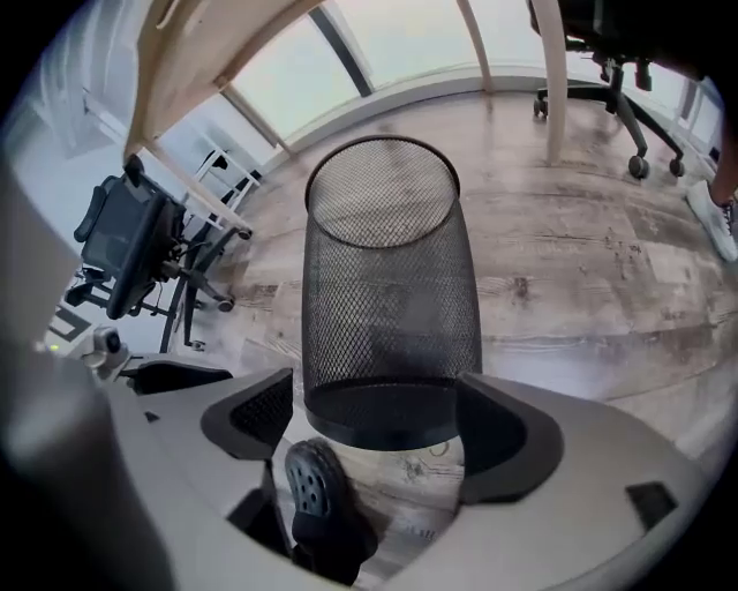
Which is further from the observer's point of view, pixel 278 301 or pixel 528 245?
pixel 278 301

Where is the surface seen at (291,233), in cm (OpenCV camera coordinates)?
(-29.1, -20.3, 58.3)

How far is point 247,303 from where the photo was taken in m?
0.564

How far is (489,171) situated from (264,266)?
762 mm

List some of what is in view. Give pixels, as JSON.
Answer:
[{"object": "basket", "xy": [392, 306]}]

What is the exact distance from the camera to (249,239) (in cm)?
76.8

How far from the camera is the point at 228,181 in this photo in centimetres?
124.8

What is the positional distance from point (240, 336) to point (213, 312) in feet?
1.308

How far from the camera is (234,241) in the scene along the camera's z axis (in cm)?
89.0

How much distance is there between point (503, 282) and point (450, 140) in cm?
48.8

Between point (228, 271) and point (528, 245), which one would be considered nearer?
point (528, 245)

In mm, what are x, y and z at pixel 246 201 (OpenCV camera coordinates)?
(-1014, -716, 1143)

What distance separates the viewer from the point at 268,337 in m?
0.449

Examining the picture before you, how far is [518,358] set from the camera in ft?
0.682

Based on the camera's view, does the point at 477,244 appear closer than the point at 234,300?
Yes

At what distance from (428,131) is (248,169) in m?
1.536

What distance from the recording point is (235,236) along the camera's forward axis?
91.9 centimetres

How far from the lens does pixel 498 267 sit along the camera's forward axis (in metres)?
0.264
